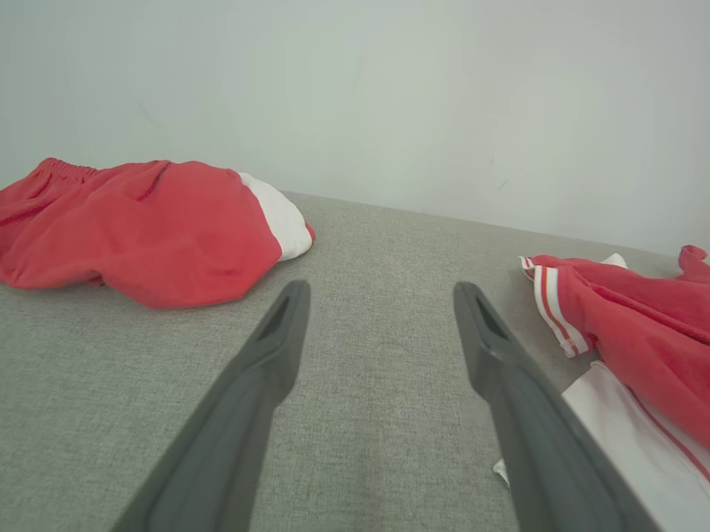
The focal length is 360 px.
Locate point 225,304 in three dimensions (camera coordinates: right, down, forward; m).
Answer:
(-0.089, 0.026, 0.247)

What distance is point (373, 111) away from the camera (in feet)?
1.85

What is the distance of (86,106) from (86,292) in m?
0.49

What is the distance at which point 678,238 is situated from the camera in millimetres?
643

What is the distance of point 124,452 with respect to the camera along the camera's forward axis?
0.16 metres

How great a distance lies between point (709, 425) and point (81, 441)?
31.9 cm

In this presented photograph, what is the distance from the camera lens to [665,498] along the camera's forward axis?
0.17 meters

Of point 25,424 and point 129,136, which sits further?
point 129,136

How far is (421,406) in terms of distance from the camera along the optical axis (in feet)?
0.65

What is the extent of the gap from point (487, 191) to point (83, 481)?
626 millimetres

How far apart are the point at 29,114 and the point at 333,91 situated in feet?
1.64

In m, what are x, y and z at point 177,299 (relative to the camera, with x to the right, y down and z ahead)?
(-0.113, 0.021, 0.228)

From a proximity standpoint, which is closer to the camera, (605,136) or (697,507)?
(697,507)

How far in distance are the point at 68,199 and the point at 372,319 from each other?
0.26 metres

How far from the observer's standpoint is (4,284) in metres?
0.24

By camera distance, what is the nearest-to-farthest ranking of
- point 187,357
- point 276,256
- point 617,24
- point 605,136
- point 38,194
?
1. point 187,357
2. point 276,256
3. point 38,194
4. point 617,24
5. point 605,136

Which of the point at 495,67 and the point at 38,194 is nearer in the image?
the point at 38,194

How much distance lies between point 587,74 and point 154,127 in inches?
26.76

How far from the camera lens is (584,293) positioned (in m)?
0.22

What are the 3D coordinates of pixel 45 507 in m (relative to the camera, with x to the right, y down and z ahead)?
(-0.131, 0.102, 0.142)

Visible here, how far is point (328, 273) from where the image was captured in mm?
289

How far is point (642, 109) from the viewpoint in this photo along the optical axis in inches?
21.34

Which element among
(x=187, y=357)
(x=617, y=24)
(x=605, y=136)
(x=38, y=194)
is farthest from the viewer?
(x=605, y=136)
